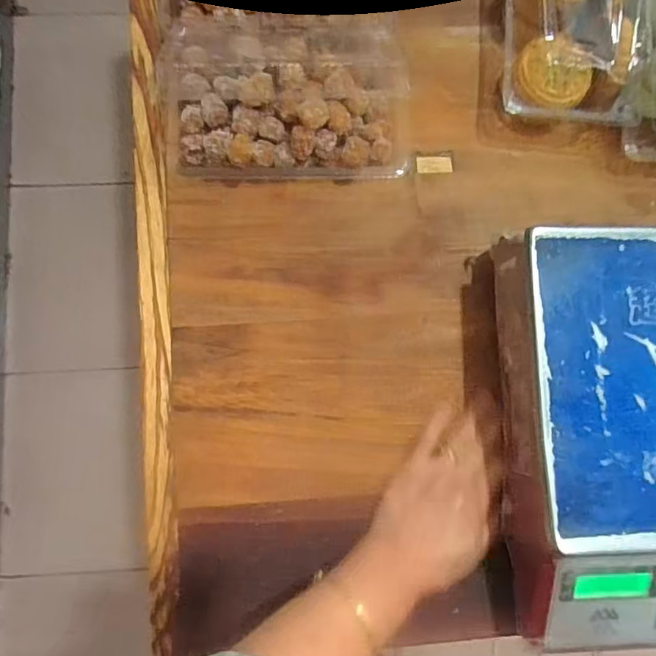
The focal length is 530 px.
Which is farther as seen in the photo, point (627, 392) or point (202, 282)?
point (202, 282)

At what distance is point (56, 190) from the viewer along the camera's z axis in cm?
114.4

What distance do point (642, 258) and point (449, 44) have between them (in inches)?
10.83

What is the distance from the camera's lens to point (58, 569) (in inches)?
45.22

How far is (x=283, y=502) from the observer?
46.5 cm

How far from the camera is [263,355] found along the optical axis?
47.7 centimetres

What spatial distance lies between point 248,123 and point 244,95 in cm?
2.3

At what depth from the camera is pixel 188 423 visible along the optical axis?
465mm

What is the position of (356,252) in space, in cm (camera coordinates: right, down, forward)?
(2.6, -6.8, 48.5)

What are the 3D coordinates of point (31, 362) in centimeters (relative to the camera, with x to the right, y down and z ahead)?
(-63.7, 7.5, 114.7)

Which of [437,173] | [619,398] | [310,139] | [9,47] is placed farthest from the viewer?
[9,47]

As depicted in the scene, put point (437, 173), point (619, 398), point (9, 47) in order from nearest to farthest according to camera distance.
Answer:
point (619, 398) < point (437, 173) < point (9, 47)

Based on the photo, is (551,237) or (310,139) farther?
(310,139)

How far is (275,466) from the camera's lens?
1.531 ft

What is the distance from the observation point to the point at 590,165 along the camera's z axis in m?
0.51

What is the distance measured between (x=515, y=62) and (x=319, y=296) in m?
0.27

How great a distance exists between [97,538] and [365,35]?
3.861 ft

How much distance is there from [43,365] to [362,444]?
37.44 inches

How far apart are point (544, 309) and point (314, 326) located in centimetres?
19.3

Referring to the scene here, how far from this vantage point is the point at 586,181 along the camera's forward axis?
50.8cm

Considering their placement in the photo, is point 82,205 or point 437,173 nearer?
point 437,173

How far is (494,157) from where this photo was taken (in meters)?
0.50

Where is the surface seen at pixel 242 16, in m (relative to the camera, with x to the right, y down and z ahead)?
(-0.074, -0.271, 0.464)
